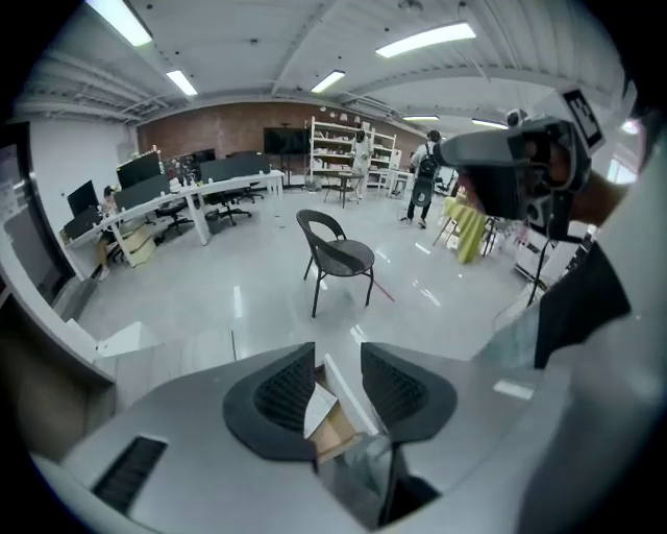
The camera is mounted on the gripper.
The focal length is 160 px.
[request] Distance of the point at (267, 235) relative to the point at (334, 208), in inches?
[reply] Estimated: 63.8in.
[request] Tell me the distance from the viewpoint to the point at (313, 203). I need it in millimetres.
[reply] The camera is 3314mm from the point at (313, 203).
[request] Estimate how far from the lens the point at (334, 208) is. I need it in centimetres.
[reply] 317.8cm, roughly.
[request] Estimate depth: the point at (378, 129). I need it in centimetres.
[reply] Close to 399.3cm.
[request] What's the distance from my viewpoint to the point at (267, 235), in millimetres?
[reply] Roughly 2098mm from the viewpoint.
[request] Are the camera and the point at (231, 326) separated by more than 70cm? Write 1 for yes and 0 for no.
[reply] 1
